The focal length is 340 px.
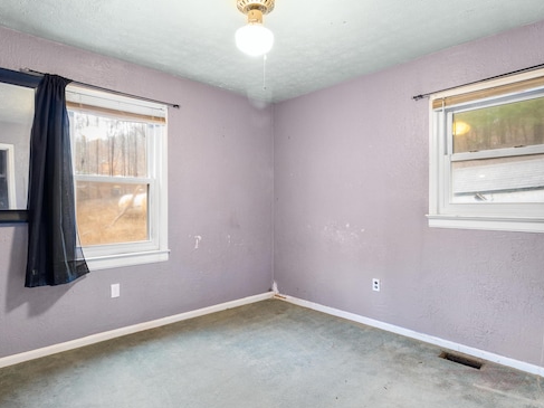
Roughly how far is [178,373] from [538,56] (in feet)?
10.4

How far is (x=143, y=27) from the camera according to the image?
2324mm

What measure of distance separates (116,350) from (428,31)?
10.6 feet

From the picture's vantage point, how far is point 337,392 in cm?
204

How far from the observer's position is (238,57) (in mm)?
2816

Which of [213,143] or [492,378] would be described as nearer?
[492,378]

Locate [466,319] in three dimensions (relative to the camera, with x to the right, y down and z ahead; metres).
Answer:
(1.46, 0.87, 2.62)

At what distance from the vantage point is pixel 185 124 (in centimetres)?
331

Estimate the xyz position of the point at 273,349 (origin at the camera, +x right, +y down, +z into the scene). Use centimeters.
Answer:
(1, 112, 263)

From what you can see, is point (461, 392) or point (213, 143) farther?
point (213, 143)

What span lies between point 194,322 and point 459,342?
222 centimetres

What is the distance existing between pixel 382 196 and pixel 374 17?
1.46 metres

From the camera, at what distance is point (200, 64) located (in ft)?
9.66

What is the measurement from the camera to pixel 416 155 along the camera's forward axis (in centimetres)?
291

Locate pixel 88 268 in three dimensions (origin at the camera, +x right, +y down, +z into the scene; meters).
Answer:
(-1.43, 0.51, 2.63)

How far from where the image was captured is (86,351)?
99.5 inches

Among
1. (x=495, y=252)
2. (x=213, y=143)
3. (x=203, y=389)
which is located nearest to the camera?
(x=203, y=389)

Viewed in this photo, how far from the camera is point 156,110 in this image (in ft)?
10.1

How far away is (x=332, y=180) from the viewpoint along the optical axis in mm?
3515

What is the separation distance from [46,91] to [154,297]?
73.0 inches

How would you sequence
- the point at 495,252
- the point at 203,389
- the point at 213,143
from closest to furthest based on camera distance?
the point at 203,389
the point at 495,252
the point at 213,143

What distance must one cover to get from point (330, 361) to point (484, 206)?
1.61 m

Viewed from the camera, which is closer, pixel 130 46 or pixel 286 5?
pixel 286 5
